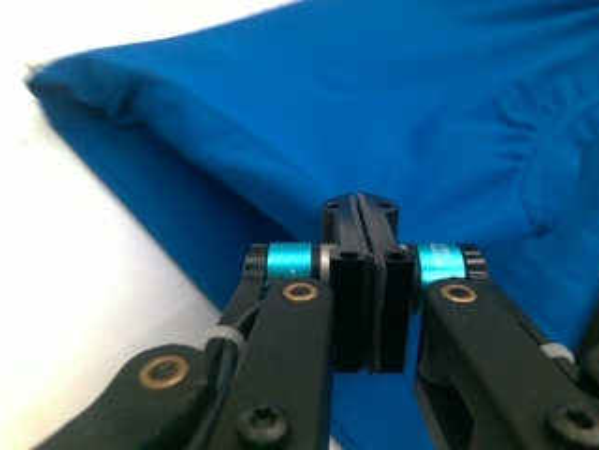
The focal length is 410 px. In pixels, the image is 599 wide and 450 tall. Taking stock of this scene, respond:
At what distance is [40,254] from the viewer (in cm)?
15.2

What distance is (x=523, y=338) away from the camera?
61mm

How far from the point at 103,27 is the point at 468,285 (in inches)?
8.90

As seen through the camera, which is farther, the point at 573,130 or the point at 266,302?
the point at 573,130

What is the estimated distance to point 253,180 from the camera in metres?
0.165

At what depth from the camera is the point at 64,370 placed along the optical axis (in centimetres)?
13.6

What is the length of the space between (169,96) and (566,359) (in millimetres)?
164

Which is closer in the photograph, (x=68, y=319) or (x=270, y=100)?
(x=68, y=319)

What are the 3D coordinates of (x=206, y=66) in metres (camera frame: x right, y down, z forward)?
(-0.045, -0.077, 0.201)

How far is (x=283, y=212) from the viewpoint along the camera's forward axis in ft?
0.540

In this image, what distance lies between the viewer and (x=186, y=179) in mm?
179

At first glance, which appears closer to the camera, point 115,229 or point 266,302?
point 266,302

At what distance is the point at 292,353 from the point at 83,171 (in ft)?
0.490

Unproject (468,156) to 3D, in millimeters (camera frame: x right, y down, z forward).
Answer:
(87, -35, 205)

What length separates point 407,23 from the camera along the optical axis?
0.266 m

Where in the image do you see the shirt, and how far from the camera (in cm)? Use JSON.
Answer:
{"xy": [345, 94], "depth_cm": 21.5}

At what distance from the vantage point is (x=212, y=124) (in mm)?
171

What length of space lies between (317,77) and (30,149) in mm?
137
